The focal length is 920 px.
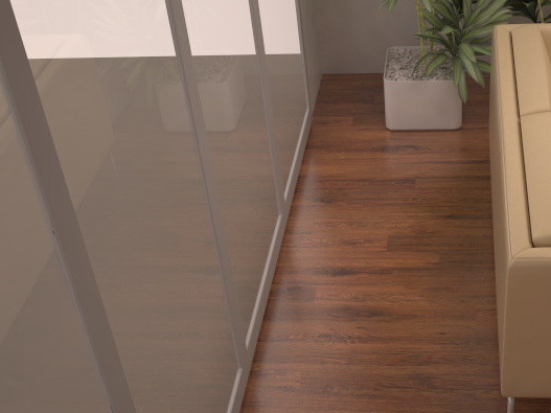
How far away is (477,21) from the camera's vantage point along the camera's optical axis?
4.69m

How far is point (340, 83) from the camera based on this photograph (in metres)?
5.69

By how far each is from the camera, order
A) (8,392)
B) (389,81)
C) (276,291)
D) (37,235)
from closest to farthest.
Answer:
(8,392) < (37,235) < (276,291) < (389,81)

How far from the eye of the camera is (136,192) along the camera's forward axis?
8.05 feet

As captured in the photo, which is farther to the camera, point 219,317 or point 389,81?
point 389,81

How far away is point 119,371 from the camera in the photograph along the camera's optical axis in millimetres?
2298

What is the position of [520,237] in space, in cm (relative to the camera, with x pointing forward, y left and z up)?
(297, -80, -10)

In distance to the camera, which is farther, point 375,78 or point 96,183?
point 375,78

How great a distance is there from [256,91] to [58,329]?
6.87 ft

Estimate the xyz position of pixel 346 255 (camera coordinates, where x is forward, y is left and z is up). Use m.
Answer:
(4.29, -0.33, -0.23)

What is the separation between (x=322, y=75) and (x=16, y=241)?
4165 mm

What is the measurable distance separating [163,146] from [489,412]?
1638 mm

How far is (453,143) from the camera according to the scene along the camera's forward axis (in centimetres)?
498

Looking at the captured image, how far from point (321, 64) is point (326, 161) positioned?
1.02 m

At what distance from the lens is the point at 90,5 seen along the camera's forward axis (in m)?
2.17

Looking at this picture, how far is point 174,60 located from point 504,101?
60.2 inches

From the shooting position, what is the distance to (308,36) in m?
5.29

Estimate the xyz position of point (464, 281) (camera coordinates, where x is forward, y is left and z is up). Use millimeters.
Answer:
(4033, -839, -333)

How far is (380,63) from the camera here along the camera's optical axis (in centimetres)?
571

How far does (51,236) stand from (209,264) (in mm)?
1231

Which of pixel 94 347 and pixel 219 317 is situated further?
pixel 219 317

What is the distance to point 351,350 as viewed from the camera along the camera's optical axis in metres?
3.76

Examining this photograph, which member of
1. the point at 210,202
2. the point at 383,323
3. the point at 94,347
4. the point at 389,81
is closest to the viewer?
the point at 94,347
